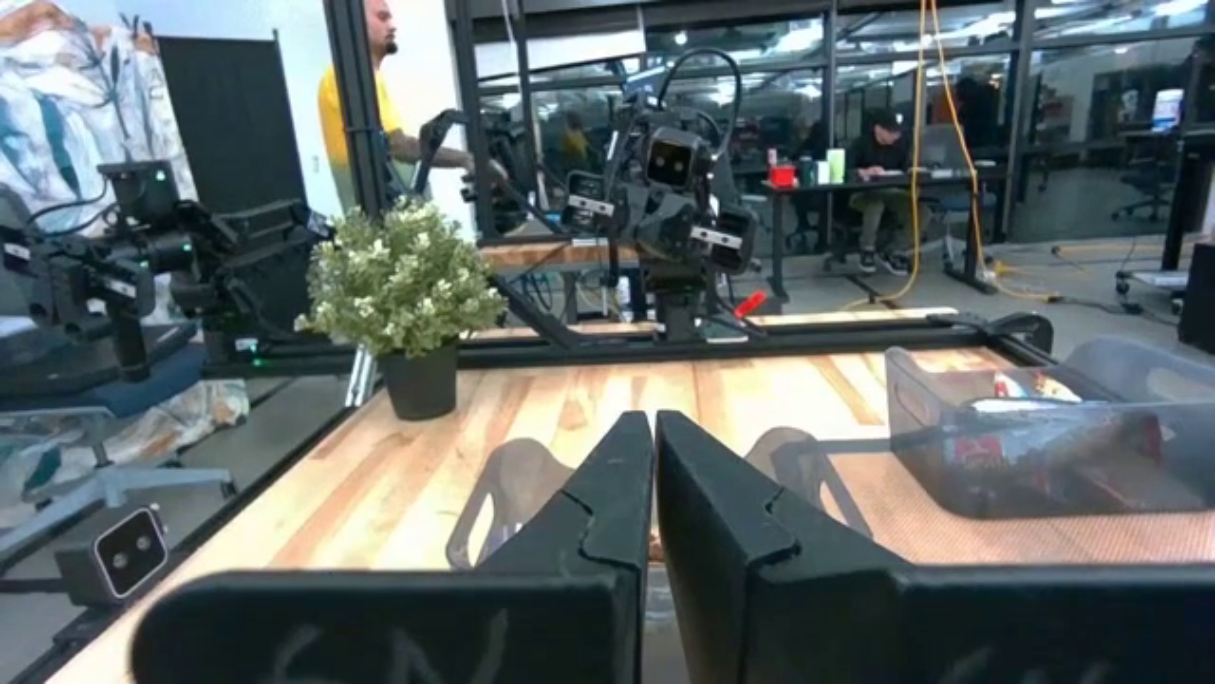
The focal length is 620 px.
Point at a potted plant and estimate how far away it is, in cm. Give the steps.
Position in the image: (403, 293)
Opposite edges: (365, 349), (460, 240)
Apparent size = sqrt((460 - 365)**2 + (349 - 240)**2) = 145 px
Physical size ~ 13.5 cm
Distance from the camera = focal length * physical size / apparent size = 620 * 13.5 / 145 = 57.7 cm
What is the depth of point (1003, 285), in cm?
408.7
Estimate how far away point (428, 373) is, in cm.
62.5
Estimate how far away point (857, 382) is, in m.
0.653
